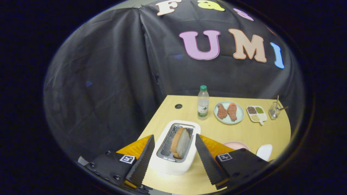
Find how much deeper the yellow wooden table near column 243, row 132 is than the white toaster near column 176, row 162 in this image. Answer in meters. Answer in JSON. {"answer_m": 0.174}
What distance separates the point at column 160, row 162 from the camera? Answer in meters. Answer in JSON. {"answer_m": 0.176}
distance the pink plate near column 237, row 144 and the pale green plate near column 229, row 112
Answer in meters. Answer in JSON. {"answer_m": 0.258}
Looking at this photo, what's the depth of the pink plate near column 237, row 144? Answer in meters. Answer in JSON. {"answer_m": 0.284}
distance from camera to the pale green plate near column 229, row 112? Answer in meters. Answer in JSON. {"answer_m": 0.487}
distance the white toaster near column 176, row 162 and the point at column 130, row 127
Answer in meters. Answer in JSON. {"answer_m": 0.609}
